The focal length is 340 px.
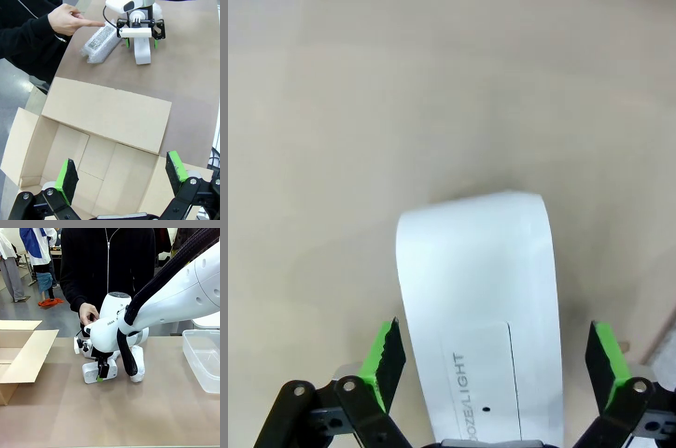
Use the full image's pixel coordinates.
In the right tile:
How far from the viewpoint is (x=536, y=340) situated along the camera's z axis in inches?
3.81

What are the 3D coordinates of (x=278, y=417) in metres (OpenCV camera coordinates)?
(-0.050, 0.054, 0.077)

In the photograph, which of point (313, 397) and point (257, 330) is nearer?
point (313, 397)

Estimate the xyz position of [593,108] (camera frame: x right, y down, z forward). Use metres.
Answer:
(0.071, -0.060, 0.156)

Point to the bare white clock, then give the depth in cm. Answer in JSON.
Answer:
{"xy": [480, 281], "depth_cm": 9.7}

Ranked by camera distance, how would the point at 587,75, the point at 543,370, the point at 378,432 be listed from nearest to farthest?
the point at 378,432, the point at 543,370, the point at 587,75

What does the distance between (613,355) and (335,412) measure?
9.2cm

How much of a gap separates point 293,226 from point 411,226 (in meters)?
0.101

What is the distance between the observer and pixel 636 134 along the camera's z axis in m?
0.156

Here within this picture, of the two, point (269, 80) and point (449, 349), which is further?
point (269, 80)

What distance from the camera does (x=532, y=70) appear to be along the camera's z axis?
0.514 ft

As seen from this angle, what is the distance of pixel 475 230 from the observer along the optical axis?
9.8 centimetres

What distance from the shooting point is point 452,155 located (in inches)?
6.43

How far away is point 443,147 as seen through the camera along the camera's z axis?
0.163 metres

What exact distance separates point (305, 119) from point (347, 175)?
41mm

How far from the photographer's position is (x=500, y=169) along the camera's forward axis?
16.3 centimetres

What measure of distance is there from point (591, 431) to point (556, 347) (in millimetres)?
32

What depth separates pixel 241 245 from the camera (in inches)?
6.93
